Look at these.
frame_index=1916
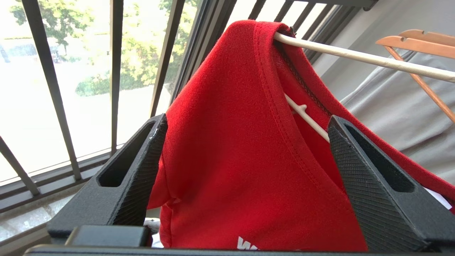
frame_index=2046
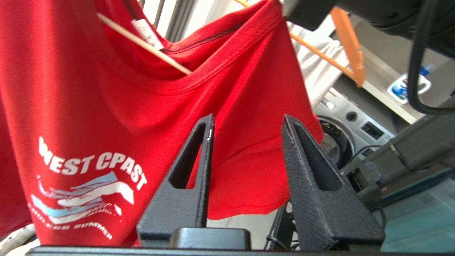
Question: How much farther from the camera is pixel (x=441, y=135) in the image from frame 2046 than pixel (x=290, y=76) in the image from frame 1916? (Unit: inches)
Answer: 6.0 inches

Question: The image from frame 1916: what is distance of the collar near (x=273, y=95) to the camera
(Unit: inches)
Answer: 6.7 inches

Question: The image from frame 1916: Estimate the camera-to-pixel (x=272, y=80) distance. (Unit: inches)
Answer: 6.6 inches

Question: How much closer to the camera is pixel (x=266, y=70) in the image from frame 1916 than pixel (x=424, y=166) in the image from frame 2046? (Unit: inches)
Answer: 7.4 inches

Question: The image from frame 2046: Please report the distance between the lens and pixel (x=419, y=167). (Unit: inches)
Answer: 14.2 inches

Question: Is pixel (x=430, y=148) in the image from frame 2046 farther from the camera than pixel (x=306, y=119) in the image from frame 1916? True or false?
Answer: true

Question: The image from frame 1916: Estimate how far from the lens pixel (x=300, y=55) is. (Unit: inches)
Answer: 6.7 inches

